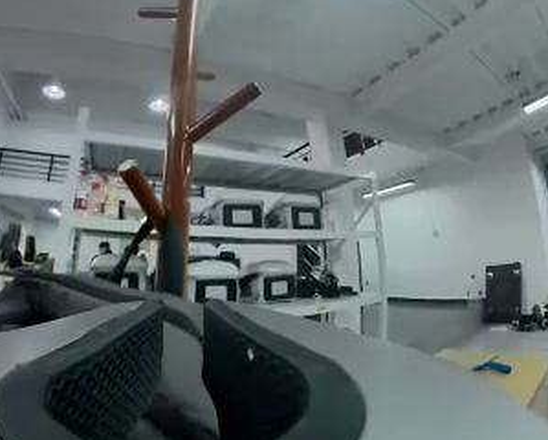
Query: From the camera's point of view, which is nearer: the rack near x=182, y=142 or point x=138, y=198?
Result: point x=138, y=198
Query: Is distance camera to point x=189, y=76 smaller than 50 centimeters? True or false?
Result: True
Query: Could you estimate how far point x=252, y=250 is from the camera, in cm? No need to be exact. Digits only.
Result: 576
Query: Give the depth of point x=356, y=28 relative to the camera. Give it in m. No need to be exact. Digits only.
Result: 1.87
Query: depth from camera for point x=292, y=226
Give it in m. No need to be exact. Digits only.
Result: 1.70
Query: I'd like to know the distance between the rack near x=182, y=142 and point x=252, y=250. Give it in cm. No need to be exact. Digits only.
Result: 555
